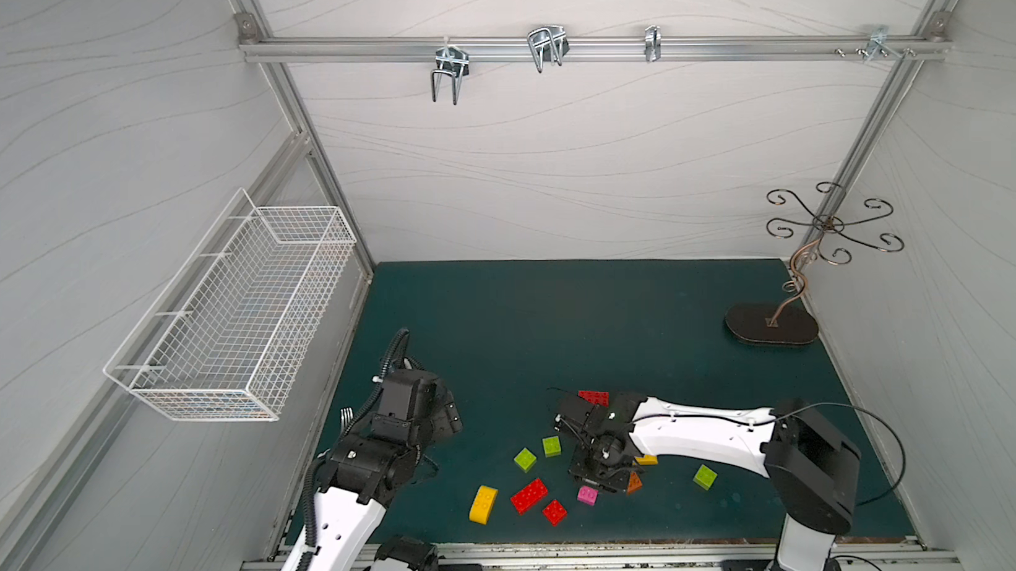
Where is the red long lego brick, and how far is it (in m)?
(526, 499), 0.826 m
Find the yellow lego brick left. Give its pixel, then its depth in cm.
(486, 497), 83.2 cm
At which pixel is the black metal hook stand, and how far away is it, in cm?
(755, 322), 110.0 cm
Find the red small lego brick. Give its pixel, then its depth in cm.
(555, 512), 81.3 cm
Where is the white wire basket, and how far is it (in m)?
(230, 331), 0.699 m
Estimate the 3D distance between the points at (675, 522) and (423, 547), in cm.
43.9
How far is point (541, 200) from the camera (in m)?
1.123
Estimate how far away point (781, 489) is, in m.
0.474
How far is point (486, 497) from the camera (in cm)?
83.1
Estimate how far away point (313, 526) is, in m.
0.449
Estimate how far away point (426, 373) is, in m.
0.612
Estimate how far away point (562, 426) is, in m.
0.698
